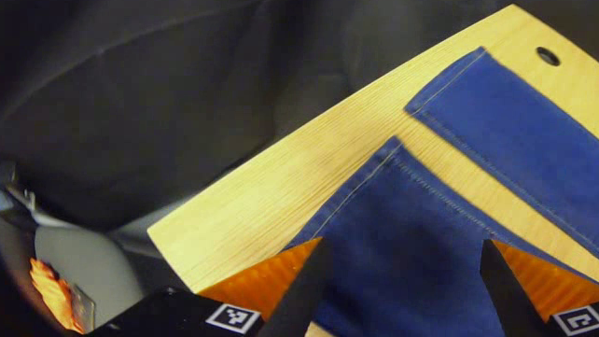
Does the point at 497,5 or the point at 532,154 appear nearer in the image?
the point at 532,154

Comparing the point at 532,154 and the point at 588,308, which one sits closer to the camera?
the point at 588,308

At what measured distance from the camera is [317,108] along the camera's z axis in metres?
1.010

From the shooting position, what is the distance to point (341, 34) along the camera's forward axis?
2.598ft

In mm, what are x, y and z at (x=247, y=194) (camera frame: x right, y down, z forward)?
(-51, 29, 286)

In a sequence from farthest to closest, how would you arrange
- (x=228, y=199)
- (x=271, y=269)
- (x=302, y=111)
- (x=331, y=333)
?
1. (x=302, y=111)
2. (x=228, y=199)
3. (x=331, y=333)
4. (x=271, y=269)

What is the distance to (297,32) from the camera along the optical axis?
765 mm

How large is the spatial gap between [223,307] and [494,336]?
25.2 cm

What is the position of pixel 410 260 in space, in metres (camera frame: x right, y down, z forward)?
(0.092, 0.098, 0.246)

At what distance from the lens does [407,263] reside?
0.245 meters

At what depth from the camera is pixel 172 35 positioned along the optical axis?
1.854 ft

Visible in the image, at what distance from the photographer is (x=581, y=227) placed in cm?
23.5

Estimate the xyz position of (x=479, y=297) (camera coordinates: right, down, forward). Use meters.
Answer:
(0.148, 0.146, 0.219)

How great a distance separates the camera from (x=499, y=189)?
0.903ft

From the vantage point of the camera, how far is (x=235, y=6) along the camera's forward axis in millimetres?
585

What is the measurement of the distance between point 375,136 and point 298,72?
65.9cm

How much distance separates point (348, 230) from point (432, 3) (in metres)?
0.716

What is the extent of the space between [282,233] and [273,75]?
0.705m

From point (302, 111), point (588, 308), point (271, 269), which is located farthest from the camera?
point (302, 111)

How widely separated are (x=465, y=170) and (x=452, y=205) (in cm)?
5.5

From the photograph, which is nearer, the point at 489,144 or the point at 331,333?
the point at 331,333

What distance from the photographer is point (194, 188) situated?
1.082 m

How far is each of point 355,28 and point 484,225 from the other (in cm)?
74.1
